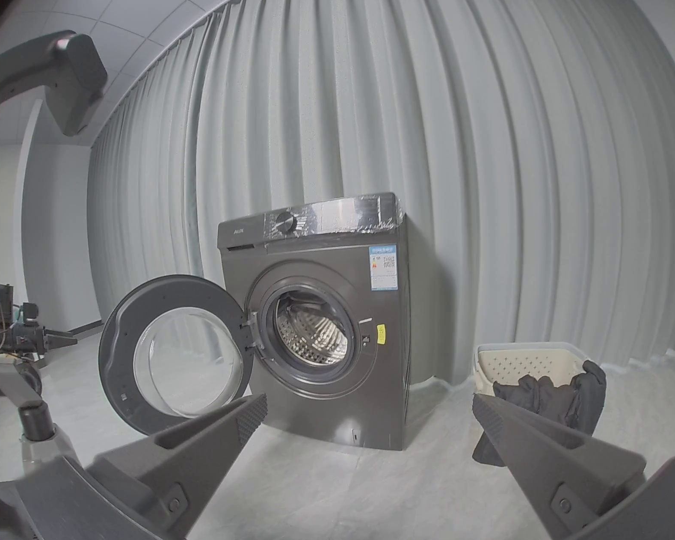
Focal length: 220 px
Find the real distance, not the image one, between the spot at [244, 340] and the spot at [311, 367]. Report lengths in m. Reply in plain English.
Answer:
In the real scene, the spot at [244, 340] and the spot at [311, 367] are separated by 0.242 meters, point to point.
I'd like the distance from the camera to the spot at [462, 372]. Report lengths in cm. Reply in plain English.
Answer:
The range from the camera to the spot at [462, 372] is 92.1 centimeters.
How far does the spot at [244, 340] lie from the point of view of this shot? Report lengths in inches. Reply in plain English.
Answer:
The spot at [244, 340] lies at roughly 26.7 inches from the camera.
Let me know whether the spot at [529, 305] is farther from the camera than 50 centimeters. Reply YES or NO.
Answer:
YES.
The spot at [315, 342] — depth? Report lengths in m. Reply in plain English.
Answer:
Relative to the camera, the spot at [315, 342] sits at a depth of 0.851 meters.
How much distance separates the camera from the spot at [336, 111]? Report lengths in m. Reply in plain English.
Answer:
In this image, the depth of the spot at [336, 111] is roughly 1.035 meters.
